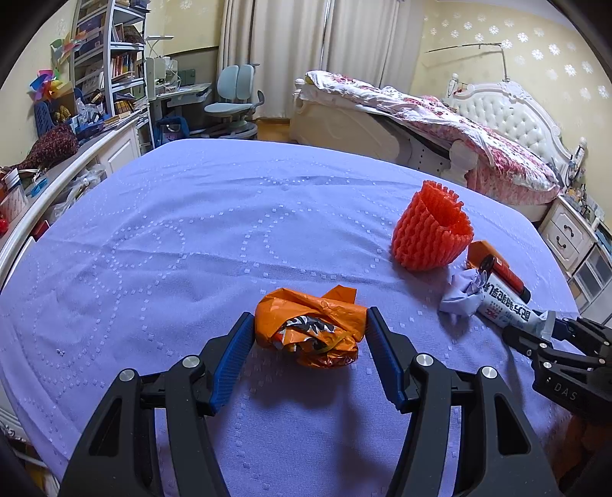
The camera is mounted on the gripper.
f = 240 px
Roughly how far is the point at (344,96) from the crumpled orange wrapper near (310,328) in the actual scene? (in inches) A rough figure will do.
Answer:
50 inches
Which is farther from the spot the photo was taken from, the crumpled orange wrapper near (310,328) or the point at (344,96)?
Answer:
the point at (344,96)
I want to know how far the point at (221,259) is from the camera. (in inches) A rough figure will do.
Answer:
7 inches
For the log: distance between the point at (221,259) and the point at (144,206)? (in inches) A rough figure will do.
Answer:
5 inches
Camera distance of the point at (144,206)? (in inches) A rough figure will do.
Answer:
8 inches
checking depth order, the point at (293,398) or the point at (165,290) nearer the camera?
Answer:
the point at (293,398)
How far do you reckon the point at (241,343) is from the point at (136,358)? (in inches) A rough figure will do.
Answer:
3 inches
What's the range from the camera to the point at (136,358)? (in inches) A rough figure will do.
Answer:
4 inches
